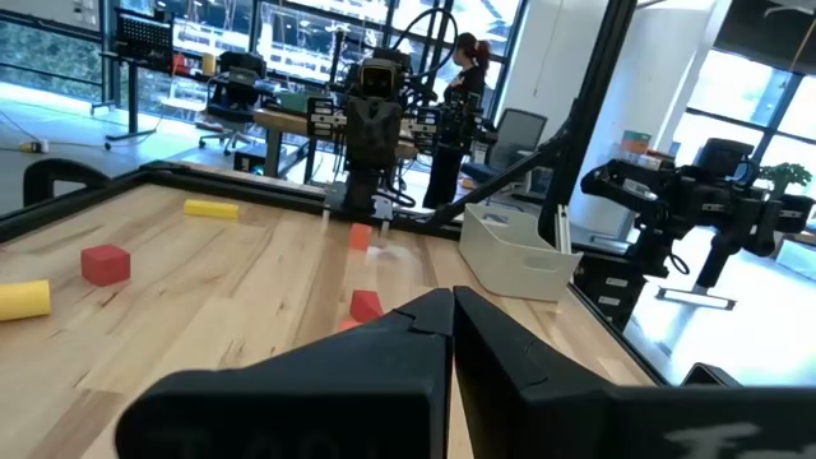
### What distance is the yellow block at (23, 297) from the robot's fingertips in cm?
39.4 cm

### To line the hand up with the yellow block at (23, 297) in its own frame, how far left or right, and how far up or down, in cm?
left by 32.5 cm, then down by 10.6 cm

